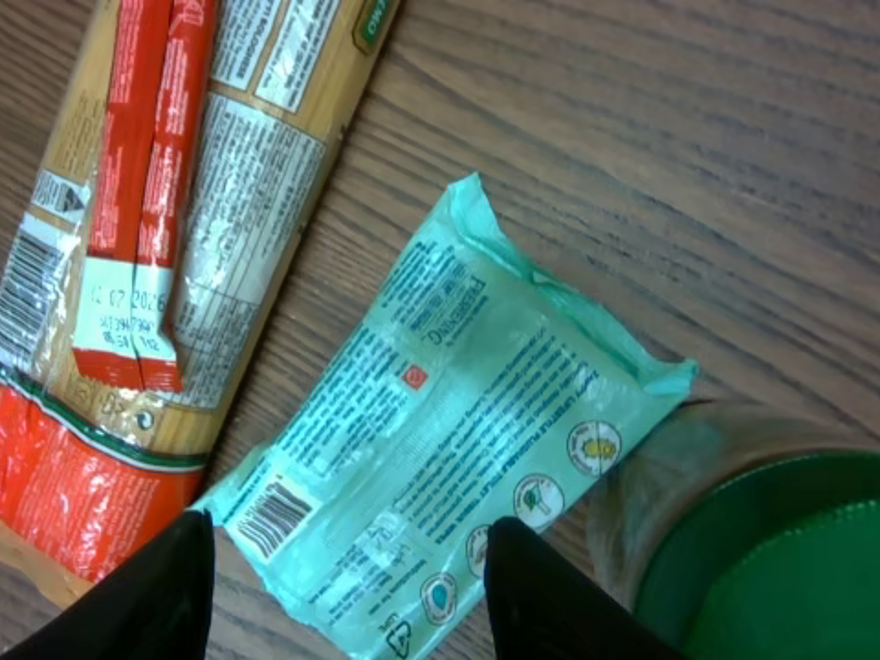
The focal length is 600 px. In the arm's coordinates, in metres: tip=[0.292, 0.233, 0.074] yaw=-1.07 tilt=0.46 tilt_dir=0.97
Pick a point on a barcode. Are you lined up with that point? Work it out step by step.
Barcode: pixel (272, 519)
Going straight down, the gripper lands at: (404, 461)
Error right in the picture ≈ -0.037 m
Error up in the picture ≈ -0.020 m
Picture right, in the arm's axes = (cos(yaw), sin(yaw)) = (cos(-1.07), sin(-1.07)) = (0.480, -0.877)
Picture up, in the arm's axes = (-sin(yaw), cos(yaw)) = (0.877, 0.480)
Move = error right × picture right + error up × picture up = -0.037 × (0.480, -0.877) + (-0.020) × (0.877, 0.480) = (-0.035, 0.023) m
New position = tip + move = (0.292, 0.233) + (-0.035, 0.023) = (0.257, 0.256) m
Length of the move = √((-0.035)² + 0.023²) = 0.042 m
Lined up (within 0.02 m)? 0.042 ≥ 0.02, so no
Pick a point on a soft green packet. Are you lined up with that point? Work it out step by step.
Soft green packet: pixel (492, 393)
Going straight down, the gripper lands at: (404, 461)
Error right in the picture ≈ 0.021 m
Error up in the picture ≈ 0.018 m
Picture right, in the arm's axes = (cos(yaw), sin(yaw)) = (cos(-1.07), sin(-1.07)) = (0.480, -0.877)
Picture up, in the arm's axes = (-sin(yaw), cos(yaw)) = (0.877, 0.480)
Move = error right × picture right + error up × picture up = 0.021 × (0.480, -0.877) + 0.018 × (0.877, 0.480) = (0.026, -0.010) m
New position = tip + move = (0.292, 0.233) + (0.026, -0.010) = (0.318, 0.223) m
Length of the move = √(0.026² + (-0.010)²) = 0.028 m
Lined up (within 0.02 m)? 0.028 ≥ 0.02, so no
